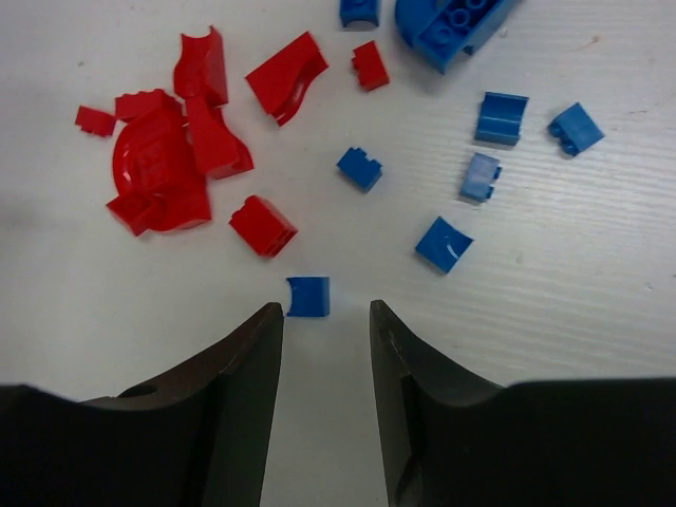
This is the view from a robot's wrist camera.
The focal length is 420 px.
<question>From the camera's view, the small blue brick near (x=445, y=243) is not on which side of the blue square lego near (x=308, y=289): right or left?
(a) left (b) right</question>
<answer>(a) left</answer>
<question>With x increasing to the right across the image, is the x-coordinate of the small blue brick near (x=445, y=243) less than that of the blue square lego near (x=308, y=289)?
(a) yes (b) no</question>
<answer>(b) no</answer>
